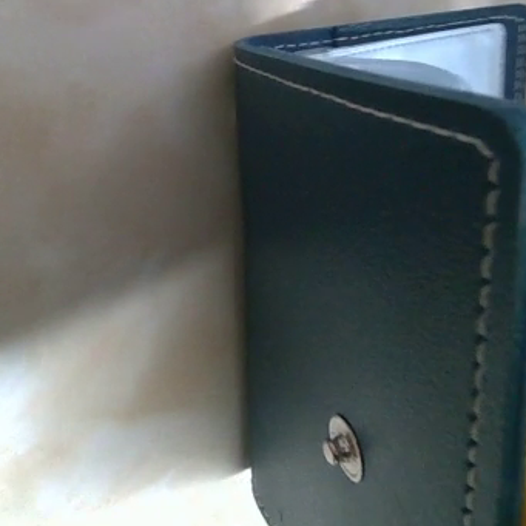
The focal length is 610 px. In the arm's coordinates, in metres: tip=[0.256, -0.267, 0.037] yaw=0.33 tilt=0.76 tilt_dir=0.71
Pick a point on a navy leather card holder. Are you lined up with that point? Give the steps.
Navy leather card holder: pixel (398, 165)
Where the gripper would land if lowered straight down: (94, 345)
Offset right in the picture ≈ 0.009 m
Offset up in the picture ≈ 0.039 m
Picture right, in the arm's axes = (cos(yaw), sin(yaw)) = (cos(0.33), sin(0.33)) = (0.946, 0.324)
Picture up, in the arm's axes = (-sin(yaw), cos(yaw)) = (-0.324, 0.946)
Move = offset right · picture right + offset up · picture up = 0.009 · (0.946, 0.324) + 0.039 · (-0.324, 0.946) = (-0.004, 0.040) m
New position = tip + move = (0.256, -0.267) + (-0.004, 0.040) = (0.252, -0.227) m
Distance to move = √((-0.004)² + 0.040²) = 0.040 m
Lined up (within 0.02 m)? 0.040 ≥ 0.02, so no
